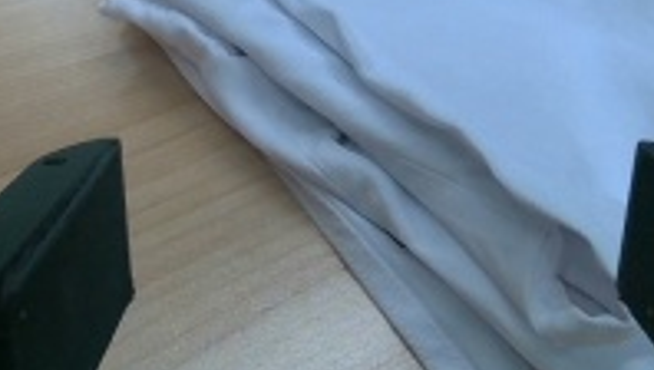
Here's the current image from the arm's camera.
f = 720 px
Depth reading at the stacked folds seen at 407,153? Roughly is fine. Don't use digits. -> eighteen centimetres
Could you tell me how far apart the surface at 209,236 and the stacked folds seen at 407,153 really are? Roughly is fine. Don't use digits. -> six centimetres
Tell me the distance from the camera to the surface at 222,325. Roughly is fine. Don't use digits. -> eighteen centimetres
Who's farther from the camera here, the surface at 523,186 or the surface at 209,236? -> the surface at 209,236
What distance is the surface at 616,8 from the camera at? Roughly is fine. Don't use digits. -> twenty-three centimetres
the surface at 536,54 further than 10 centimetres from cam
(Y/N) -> Y
